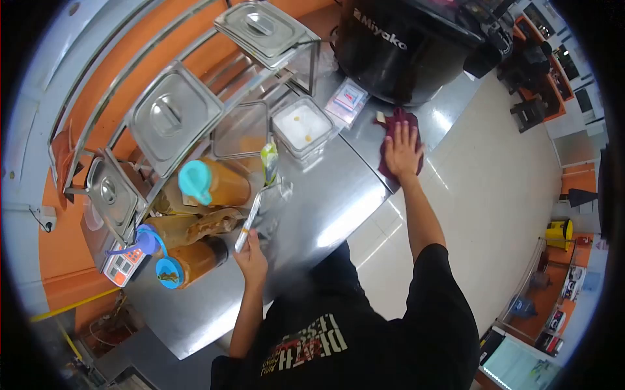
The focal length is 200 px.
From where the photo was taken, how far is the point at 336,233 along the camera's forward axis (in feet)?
3.409

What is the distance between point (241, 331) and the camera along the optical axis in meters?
0.331

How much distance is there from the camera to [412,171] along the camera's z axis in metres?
0.461

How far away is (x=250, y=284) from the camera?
368 mm

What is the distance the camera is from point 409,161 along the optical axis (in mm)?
480

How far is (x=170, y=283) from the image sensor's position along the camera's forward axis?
26.8 cm

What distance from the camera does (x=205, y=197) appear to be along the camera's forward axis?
287 millimetres

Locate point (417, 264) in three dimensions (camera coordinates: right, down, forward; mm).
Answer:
(206, 136, 329)

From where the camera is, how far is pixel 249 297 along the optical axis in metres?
0.362

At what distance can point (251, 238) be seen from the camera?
0.378 meters

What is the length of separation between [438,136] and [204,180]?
0.649 m

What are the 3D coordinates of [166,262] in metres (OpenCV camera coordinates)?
(-0.253, 0.119, 0.270)

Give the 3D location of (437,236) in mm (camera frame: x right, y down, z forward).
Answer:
(264, 88, 350)

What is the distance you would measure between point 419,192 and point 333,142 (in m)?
0.256
